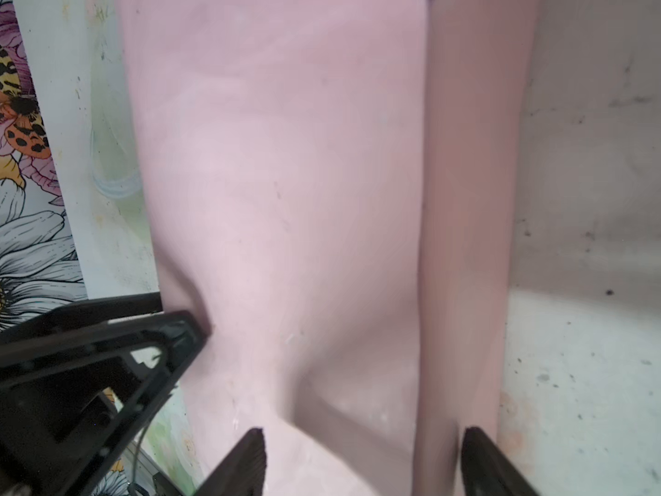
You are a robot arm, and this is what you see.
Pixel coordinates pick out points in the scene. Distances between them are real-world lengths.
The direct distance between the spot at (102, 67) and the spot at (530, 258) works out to 42 centimetres.
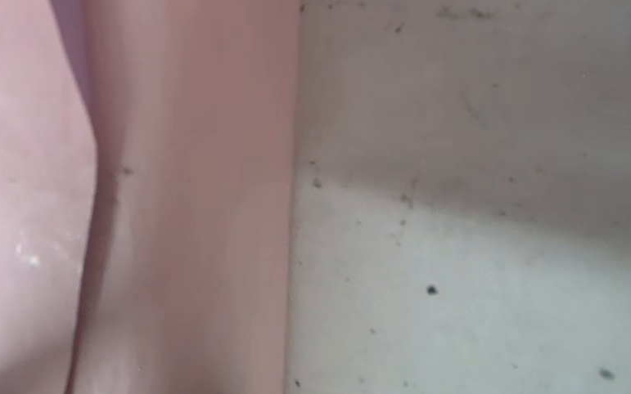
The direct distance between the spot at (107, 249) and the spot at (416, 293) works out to 9 centimetres.
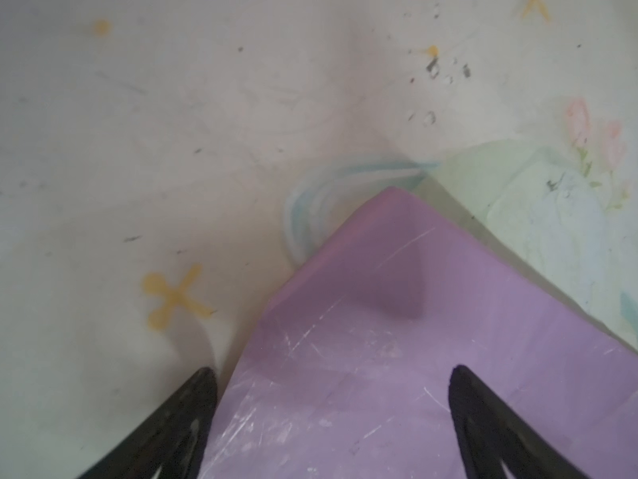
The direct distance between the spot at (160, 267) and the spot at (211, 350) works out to 3 centimetres.
